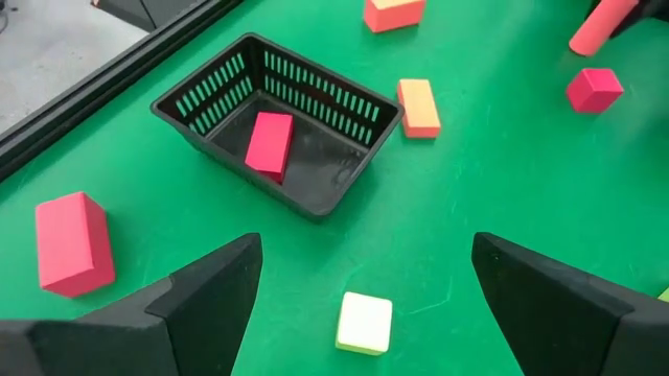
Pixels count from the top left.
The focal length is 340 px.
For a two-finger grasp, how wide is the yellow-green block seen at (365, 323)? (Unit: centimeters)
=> 3.2
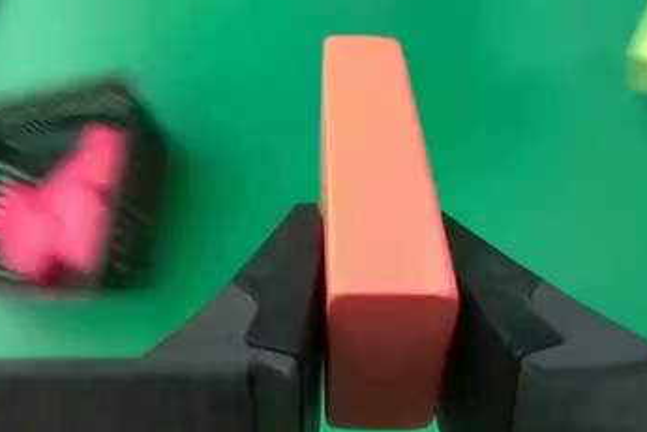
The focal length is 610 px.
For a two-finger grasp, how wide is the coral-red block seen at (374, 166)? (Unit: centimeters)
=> 1.6
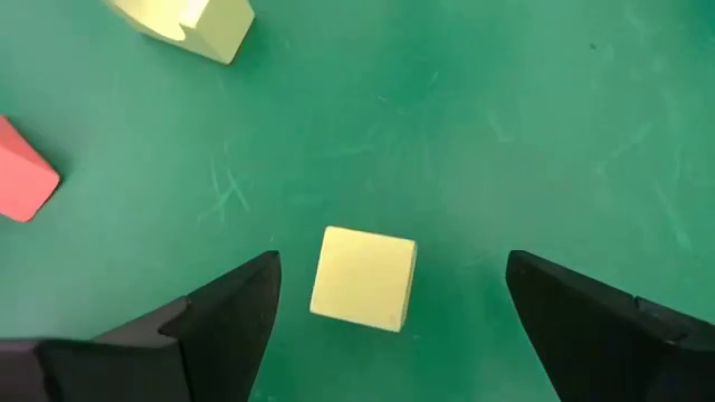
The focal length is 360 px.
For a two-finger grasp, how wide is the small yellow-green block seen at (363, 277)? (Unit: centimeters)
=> 3.3
